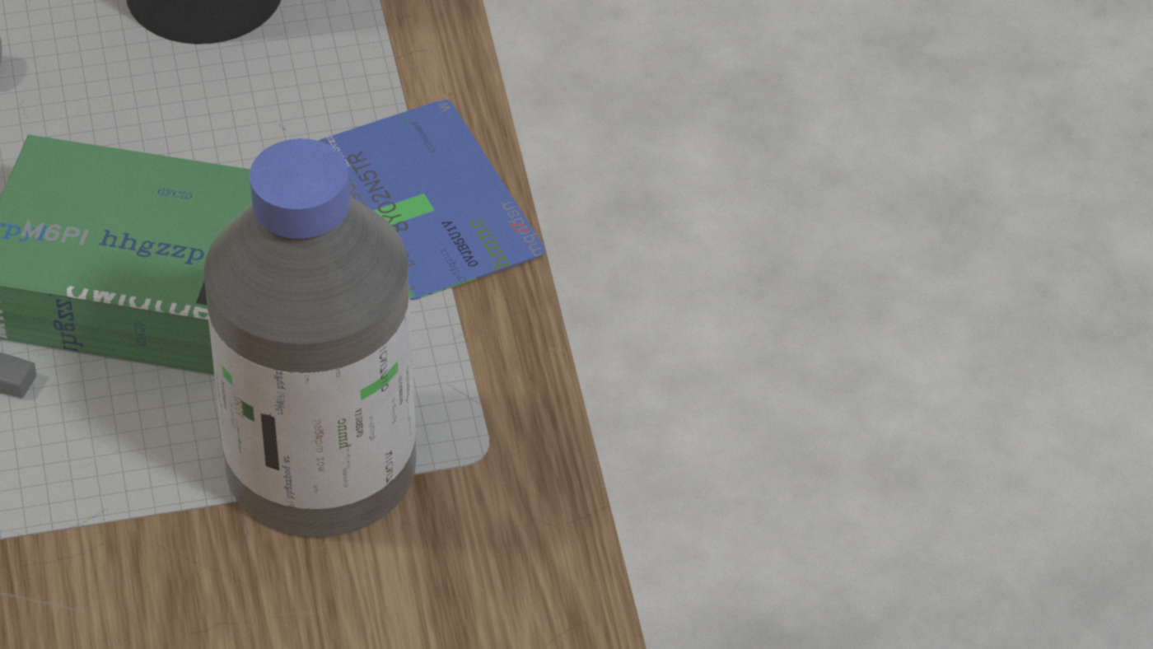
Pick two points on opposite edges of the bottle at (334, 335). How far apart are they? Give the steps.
True span ≈ 6.3 cm
Edge pixels: (212, 347), (410, 328)
Apparent span = √((410 - 212)² + (347 - 328)²) = 199 px
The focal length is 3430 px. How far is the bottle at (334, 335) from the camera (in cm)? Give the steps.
Distance = focal length × true span / apparent span = 3430 × 6.3 / 199 = 108.6 cm
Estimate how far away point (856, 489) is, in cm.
204.5
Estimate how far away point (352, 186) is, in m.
1.233
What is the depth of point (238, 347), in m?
1.068
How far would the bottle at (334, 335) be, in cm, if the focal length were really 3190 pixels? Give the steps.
Distance = focal length × true span / apparent span = 3190 × 6.3 / 199 = 101.0 cm
